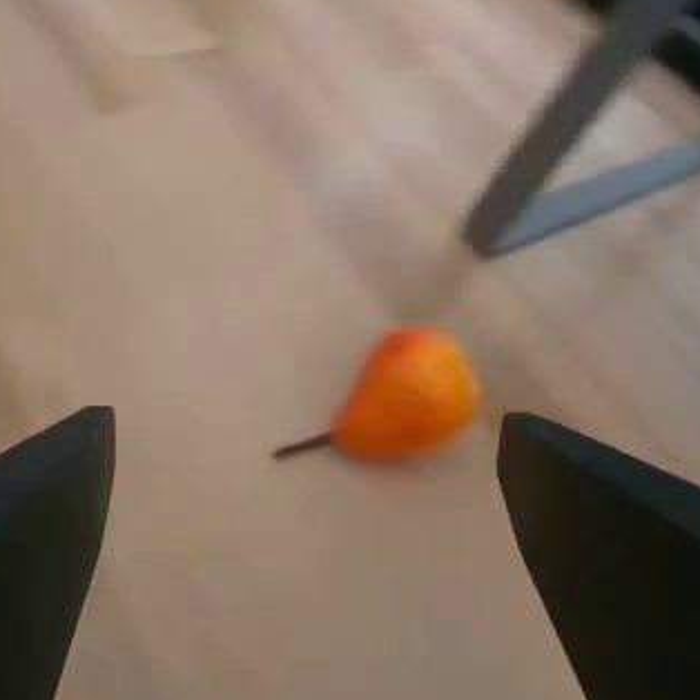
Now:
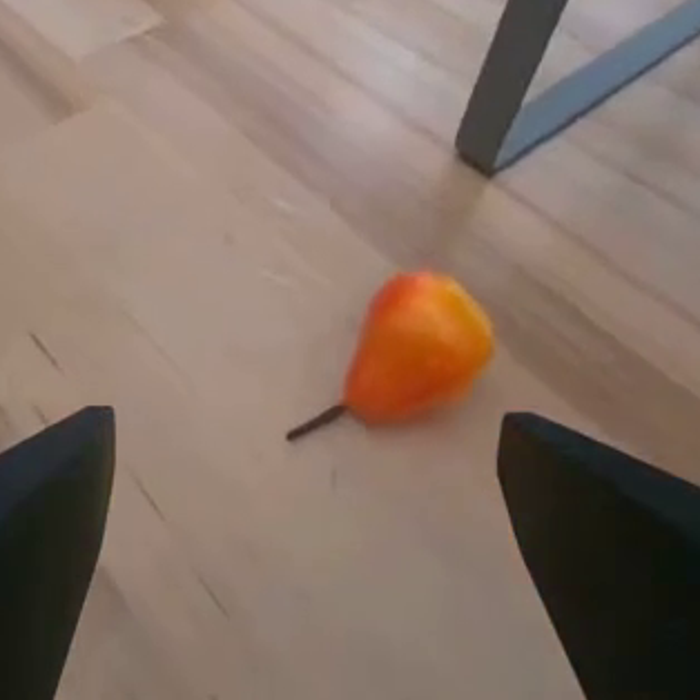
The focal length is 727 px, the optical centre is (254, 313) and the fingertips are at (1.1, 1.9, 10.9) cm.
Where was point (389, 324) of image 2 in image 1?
[387, 370]
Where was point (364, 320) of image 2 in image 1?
[364, 362]
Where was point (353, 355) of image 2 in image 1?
[347, 392]
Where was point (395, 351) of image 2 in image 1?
[391, 394]
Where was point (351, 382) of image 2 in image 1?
[341, 416]
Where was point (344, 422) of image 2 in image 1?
[327, 452]
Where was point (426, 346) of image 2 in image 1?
[418, 396]
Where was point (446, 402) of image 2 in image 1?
[427, 450]
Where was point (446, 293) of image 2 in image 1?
[444, 352]
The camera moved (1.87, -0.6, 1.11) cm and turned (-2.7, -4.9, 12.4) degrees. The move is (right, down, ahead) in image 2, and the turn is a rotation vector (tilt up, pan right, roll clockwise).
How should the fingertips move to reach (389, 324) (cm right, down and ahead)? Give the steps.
In image 1: (387, 370)
Lens distortion: small
Corrected for the turn = (387, 370) rotated by (2.7, 4.9, -12.4) degrees = (457, 299)
Shift in x = 457 - 389 = 68 px
Pixels from centre = 457 - 254 = 203 px
Depth = (focal length * move right - pixels from centre * move ahead) / shift = (727 * 1.87 - 203 * 1.11) / 68 = (1359.49 - 225.33) / 68 = 1134.16 / 68 = 16.7 cm
Right of the camera = (x - centre x) * depth / focal length = (389 - 254) * 16.7 / 727 = 3.1 cm
Down from the camera = (y - centre y) * depth / focal length = (324 - 313) * 16.7 / 727 = 0.3 cm
Offset = (right, down, depth) - fingertips = (3.1, 0.3, 16.7) - (1.1, 1.9, 10.9) = (2.0, -1.6, 5.8) cm
Between the fingers? no
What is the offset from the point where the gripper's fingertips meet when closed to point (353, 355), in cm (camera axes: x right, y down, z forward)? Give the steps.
In image 1: (347, 392)
Lens distortion: small
Corrected for the turn = (347, 392) rotated by (2.7, 4.9, -12.4) degrees = (422, 330)
Shift in x = 422 - 353 = 69 px
Pixels from centre = 422 - 254 = 168 px
Depth = (focal length * move right - pixels from centre * move ahead) / shift = (727 * 1.87 - 168 * 1.11) / 69 = (1359.49 - 186.48) / 69 = 1173.01 / 69 = 17.0 cm
Right of the camera = (x - centre x) * depth / focal length = (353 - 254) * 17.0 / 727 = 2.3 cm
Down from the camera = (y - centre y) * depth / focal length = (355 - 313) * 17.0 / 727 = 1.0 cm
Offset = (right, down, depth) - fingertips = (2.3, 1.0, 17.0) - (1.1, 1.9, 10.9) = (1.2, -0.9, 6.1) cm
Between the fingers? no
